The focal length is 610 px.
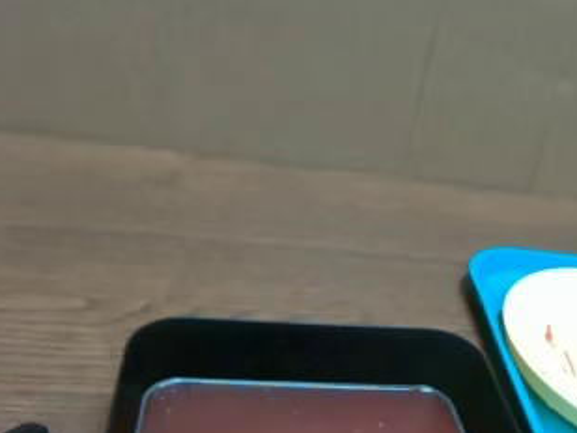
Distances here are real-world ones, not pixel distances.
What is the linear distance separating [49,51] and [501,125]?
1.410ft

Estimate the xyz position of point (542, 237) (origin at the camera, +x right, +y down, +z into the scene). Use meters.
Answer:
(0.239, 0.020, 0.548)

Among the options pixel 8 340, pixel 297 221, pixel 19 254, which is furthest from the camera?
pixel 297 221

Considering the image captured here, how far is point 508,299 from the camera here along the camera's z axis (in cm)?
41.4

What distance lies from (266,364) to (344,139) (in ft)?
1.049

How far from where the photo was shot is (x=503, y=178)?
628mm

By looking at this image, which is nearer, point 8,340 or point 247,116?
point 8,340

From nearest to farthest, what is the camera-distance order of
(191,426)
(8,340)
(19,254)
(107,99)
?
(191,426) → (8,340) → (19,254) → (107,99)

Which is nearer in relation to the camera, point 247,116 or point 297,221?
point 297,221

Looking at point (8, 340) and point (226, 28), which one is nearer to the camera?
point (8, 340)

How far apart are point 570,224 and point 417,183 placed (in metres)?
0.159

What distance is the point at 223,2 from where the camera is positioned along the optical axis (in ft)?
1.791

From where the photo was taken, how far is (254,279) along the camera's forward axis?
1.422 ft

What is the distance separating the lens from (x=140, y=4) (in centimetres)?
54.6

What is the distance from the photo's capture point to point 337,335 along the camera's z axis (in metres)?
0.333

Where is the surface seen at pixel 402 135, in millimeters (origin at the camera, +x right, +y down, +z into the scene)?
(115, -81, 604)

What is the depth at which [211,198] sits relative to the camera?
20.95 inches

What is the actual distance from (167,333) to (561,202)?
0.470 m

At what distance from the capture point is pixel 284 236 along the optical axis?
0.489 metres

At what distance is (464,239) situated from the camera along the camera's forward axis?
1.722ft

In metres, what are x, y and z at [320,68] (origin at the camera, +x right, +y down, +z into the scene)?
(0.031, -0.138, 0.573)

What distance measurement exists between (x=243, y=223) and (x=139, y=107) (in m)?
0.171

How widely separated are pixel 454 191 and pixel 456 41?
0.147 m
